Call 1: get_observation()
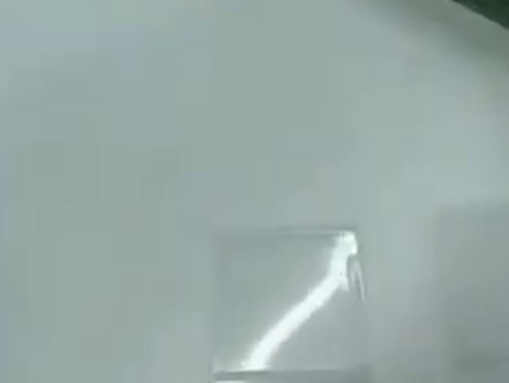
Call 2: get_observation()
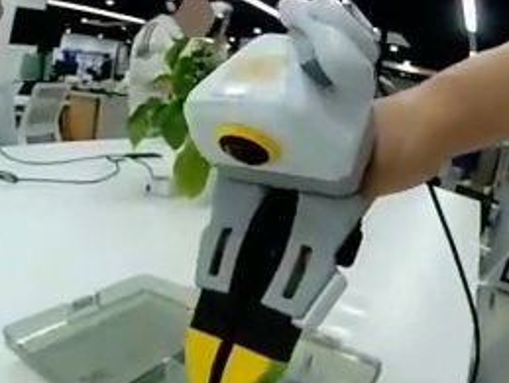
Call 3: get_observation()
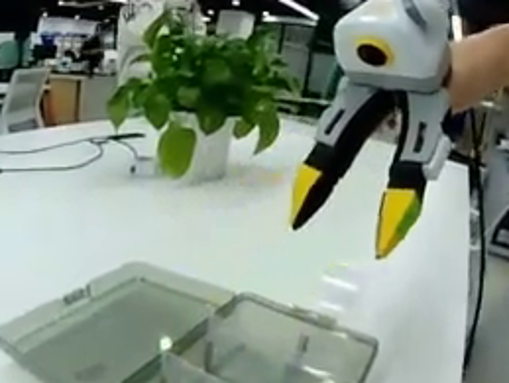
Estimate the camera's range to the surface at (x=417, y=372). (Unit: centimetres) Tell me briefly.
30.6 centimetres or so.
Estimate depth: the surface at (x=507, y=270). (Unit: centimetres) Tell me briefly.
It's 228.0 centimetres away.
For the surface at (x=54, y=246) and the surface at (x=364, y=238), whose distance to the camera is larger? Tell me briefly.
I think the surface at (x=364, y=238).
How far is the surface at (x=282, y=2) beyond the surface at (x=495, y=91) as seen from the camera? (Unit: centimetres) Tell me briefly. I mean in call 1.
4.5 centimetres farther.
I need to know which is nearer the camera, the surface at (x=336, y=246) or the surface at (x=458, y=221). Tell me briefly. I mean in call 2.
The surface at (x=336, y=246) is in front.
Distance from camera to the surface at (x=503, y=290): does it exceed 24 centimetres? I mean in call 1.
no
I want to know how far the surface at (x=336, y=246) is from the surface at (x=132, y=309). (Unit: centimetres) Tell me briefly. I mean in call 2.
Roughly 21.3 centimetres in a straight line.
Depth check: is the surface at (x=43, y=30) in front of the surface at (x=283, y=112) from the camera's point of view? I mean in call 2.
no
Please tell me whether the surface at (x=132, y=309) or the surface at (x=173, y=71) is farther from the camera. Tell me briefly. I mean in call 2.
The surface at (x=173, y=71) sits farther back.
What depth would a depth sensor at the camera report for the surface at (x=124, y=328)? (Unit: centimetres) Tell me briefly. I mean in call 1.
About 13.2 centimetres from the camera.
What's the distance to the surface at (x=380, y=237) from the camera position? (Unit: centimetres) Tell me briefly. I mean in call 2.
I'd estimate 77.2 centimetres.
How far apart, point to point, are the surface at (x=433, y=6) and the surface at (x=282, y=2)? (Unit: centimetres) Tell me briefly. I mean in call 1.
About 9.0 centimetres, straight-line.
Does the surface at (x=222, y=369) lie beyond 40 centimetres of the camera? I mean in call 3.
no
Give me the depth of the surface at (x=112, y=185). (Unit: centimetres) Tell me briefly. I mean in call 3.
I'd say 68.0 centimetres.
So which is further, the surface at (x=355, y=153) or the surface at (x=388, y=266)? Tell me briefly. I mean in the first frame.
That's the surface at (x=355, y=153).
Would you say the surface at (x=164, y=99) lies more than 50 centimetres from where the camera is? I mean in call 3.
yes
